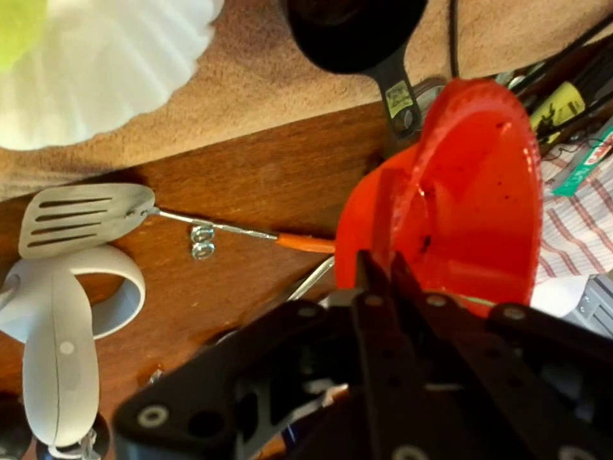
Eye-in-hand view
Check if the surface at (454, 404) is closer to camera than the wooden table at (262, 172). yes
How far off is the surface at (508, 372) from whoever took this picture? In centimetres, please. about 9.3 cm
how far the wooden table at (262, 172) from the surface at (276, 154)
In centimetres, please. about 1.9 cm
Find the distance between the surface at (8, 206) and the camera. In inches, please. about 11.3 in
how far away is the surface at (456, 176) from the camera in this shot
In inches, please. about 8.6 in
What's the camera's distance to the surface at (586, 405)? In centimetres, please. about 10.6 cm
